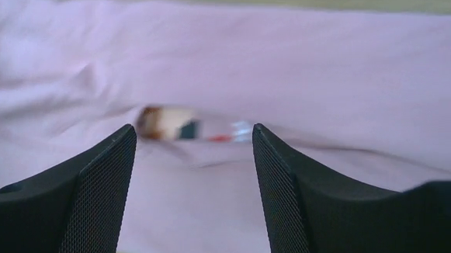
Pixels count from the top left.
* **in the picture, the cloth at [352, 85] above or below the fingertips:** Above.
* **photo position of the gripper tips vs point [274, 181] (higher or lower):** Higher.
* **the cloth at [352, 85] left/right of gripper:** Right.
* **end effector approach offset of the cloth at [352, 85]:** 6.8 cm.
